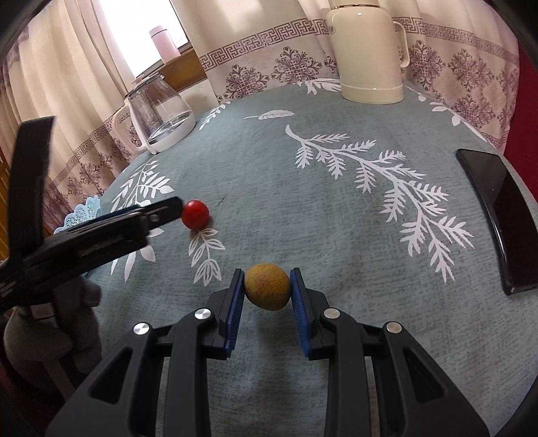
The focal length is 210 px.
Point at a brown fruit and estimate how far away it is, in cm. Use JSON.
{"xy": [267, 286], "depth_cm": 10.3}
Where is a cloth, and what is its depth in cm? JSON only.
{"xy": [303, 208], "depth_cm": 17.5}
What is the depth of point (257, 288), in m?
0.104
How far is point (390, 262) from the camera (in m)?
0.118
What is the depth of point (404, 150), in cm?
18.0
